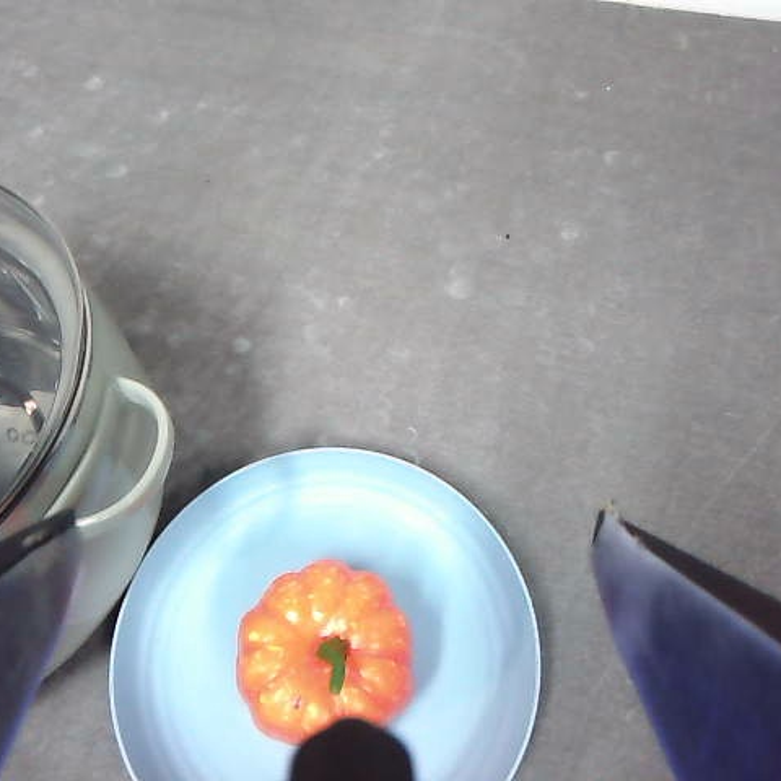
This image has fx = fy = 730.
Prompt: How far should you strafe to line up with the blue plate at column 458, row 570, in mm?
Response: 60 millimetres to the right.

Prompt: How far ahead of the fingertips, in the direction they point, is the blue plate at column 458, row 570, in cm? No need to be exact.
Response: 20 centimetres.

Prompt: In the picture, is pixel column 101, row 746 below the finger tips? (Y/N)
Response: Y.

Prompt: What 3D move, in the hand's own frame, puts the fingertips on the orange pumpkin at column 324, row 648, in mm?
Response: 6 millimetres to the left, 137 millimetres down, 128 millimetres forward.

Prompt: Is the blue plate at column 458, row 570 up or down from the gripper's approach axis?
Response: Down.

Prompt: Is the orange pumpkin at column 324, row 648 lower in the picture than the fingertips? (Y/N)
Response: Y.

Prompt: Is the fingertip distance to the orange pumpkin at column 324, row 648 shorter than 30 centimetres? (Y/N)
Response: Y.

